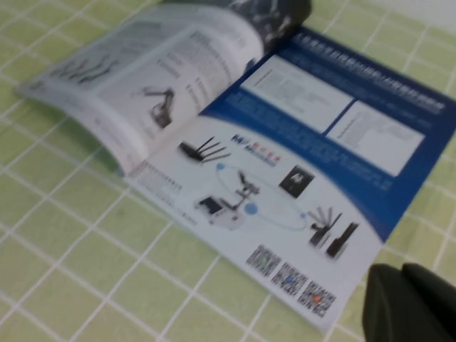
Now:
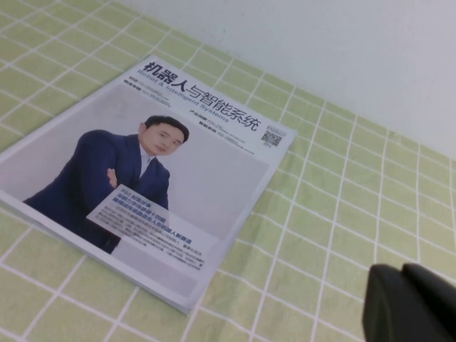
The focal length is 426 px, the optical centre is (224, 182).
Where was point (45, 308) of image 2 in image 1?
[184, 308]
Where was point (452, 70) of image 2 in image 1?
out of view
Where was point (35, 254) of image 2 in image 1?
[177, 250]
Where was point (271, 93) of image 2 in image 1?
[448, 50]
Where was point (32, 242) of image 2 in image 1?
[174, 237]
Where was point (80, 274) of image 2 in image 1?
[216, 275]
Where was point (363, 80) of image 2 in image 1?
out of view
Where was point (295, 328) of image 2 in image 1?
out of view
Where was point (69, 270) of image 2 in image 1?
[206, 269]
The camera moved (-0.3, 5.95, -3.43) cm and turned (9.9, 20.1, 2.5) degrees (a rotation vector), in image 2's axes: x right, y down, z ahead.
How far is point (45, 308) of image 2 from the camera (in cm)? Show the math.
Match in image 1: (184, 308)
Lens distortion: small
Without the rotation = (184, 308) rotated by (-9.9, -20.1, -2.5) degrees = (20, 418)
Disparity in y = 418 − 308 = 110 px
Pixels from centre = 418 − 182 = 236 px
Depth = (focal length × move down − pixels from centre × move ahead) / disparity = (426 × 5.95 − 236 × (-3.43)) / 110 = (2534.7 − (-809.48)) / 110 = 3344.18 / 110 = 30.4 cm
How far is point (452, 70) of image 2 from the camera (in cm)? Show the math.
Match in image 1: out of view, so can't triangulate
Depth by eye ≈ 54.1 cm
